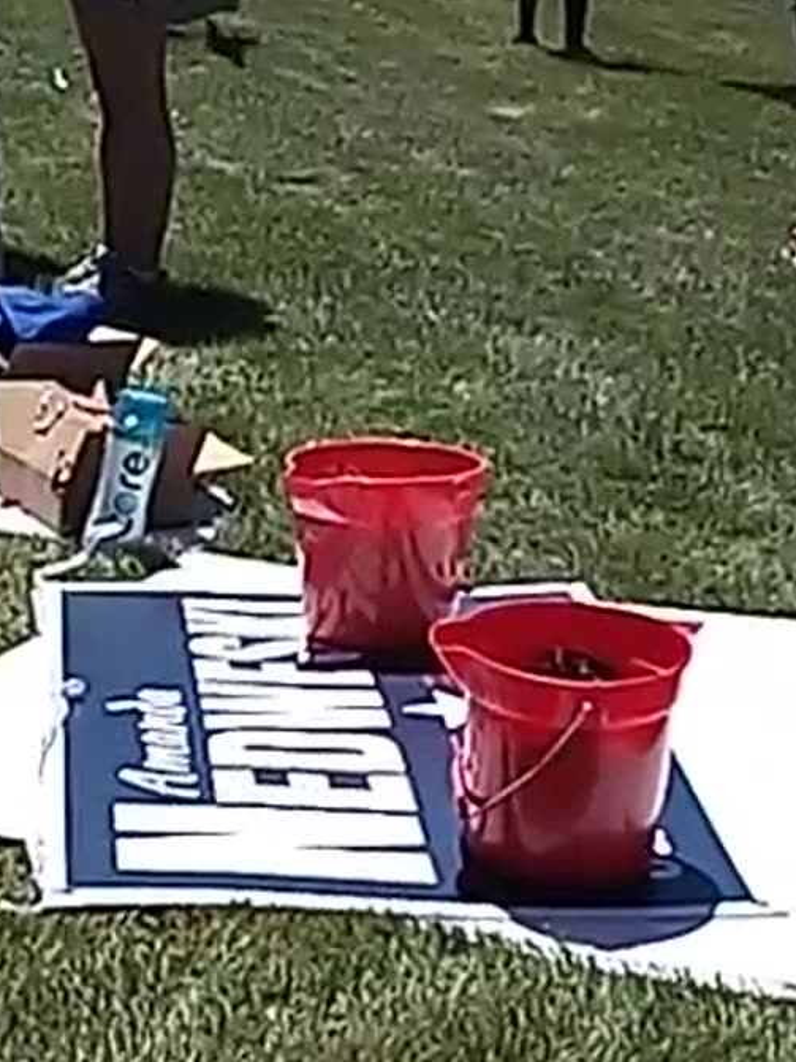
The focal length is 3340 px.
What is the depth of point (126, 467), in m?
5.719
